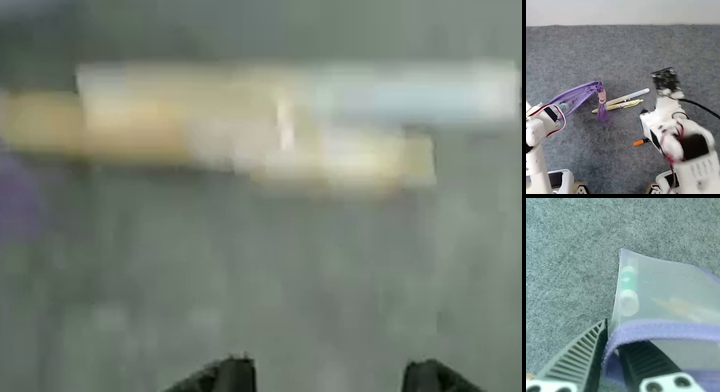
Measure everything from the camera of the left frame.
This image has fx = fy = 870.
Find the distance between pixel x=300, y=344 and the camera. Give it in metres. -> Roughly 0.272 metres.
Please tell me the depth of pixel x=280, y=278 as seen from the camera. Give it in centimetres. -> I'd estimate 28.2 centimetres.
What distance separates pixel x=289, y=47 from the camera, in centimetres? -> Close to 31.8 centimetres.
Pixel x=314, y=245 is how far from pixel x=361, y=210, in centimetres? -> Somewhere around 2.0 centimetres.
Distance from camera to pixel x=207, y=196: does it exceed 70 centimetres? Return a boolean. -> False
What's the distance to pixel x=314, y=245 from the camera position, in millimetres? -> It's about 285 millimetres away.
